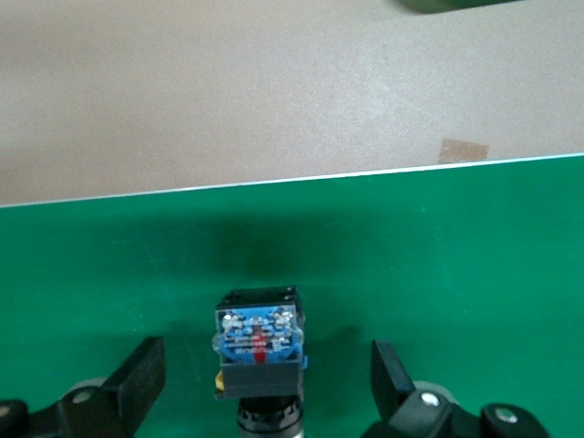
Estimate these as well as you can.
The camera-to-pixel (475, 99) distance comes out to 21.5 centimetres.
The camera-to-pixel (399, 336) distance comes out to 16.3 centimetres.
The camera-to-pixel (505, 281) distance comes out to 15.7 centimetres.
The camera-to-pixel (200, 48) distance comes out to 21.7 centimetres.
